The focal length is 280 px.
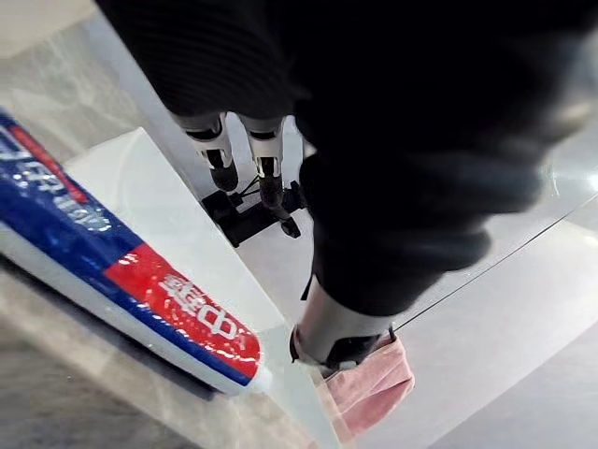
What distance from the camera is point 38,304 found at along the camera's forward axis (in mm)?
81

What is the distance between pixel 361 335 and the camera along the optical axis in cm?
10.1

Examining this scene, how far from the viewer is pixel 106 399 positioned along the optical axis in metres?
0.090

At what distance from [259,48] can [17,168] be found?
0.072 metres

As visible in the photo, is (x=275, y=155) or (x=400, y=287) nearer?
(x=400, y=287)

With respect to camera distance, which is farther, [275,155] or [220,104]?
[275,155]

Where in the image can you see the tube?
[140,282]

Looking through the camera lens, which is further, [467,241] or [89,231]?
[89,231]

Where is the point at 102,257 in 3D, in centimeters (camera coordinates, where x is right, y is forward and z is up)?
(-6.8, 9.4, -0.8)

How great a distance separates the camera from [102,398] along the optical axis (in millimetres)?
90

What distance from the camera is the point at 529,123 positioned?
0.153ft

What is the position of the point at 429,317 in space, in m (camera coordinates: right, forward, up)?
(0.416, 0.960, -0.287)

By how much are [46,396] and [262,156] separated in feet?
0.517

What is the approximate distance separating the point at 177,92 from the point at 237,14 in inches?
1.46

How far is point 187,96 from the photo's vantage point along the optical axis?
90mm

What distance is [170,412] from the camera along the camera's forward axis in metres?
0.111

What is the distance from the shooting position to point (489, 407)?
0.865m

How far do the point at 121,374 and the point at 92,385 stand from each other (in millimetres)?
10
